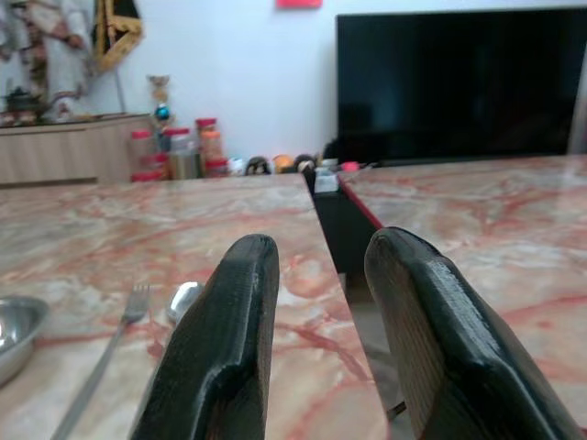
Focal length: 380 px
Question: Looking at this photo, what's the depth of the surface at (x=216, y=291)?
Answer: Maybe 0.069 m.

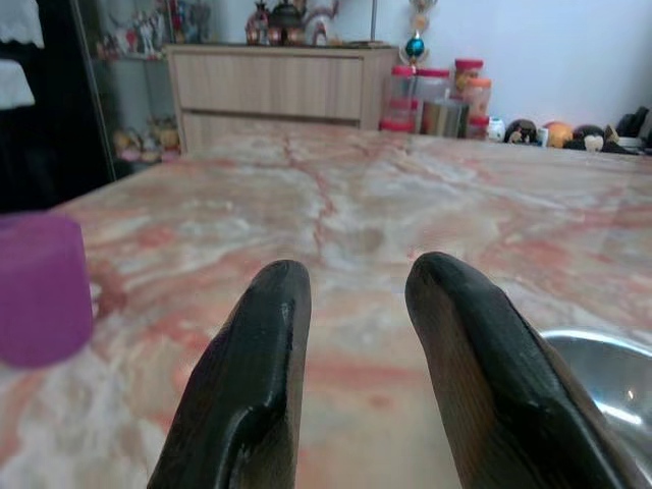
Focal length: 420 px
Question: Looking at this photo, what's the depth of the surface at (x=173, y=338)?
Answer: Maybe 0.292 m.

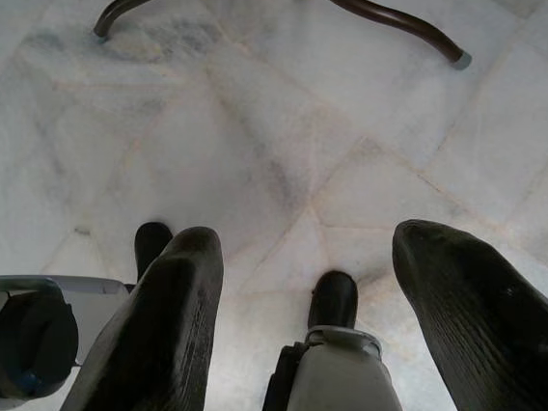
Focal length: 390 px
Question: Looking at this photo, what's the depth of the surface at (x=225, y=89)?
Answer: Maybe 0.685 m.

